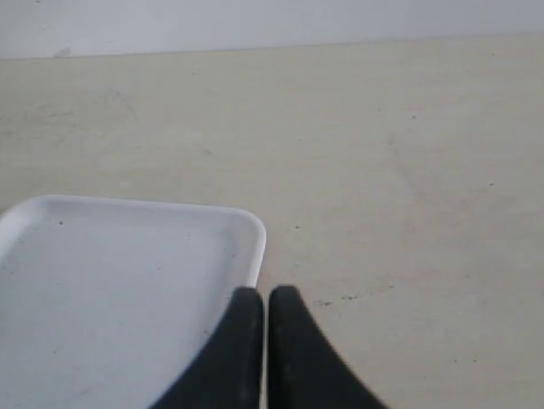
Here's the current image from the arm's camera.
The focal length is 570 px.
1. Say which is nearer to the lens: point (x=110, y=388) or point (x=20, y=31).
Point (x=110, y=388)
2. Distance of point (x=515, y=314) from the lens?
Around 13 inches
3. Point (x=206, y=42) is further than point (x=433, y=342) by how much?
Around 13 inches
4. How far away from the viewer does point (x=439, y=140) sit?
Around 19 inches
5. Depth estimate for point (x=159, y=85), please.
Around 23 inches
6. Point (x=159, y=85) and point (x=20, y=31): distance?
Around 7 inches
